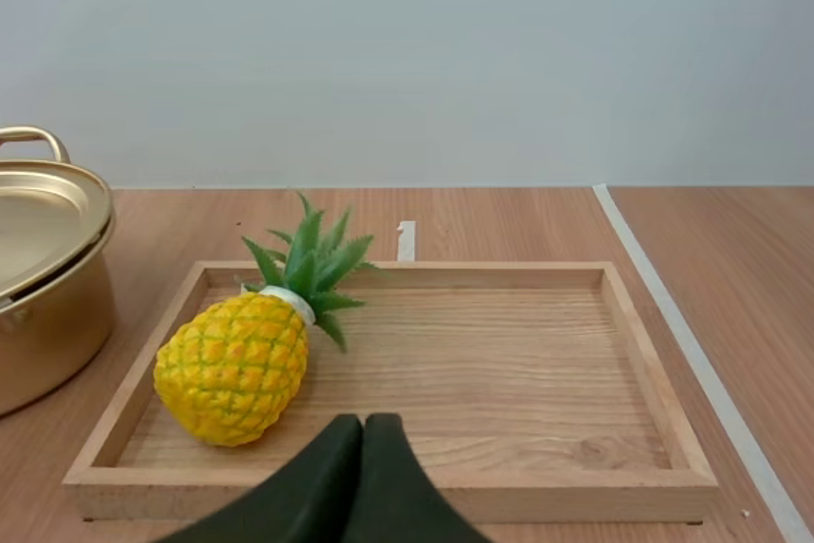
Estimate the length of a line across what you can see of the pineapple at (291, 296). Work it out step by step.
Real size: about 13.1 cm
Edges: (190, 431), (347, 223)
Size in pixels = sqrt((347 - 190)^2 + (431 - 223)^2) = 261 px
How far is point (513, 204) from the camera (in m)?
0.459
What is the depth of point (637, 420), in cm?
26.6
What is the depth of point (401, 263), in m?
0.347
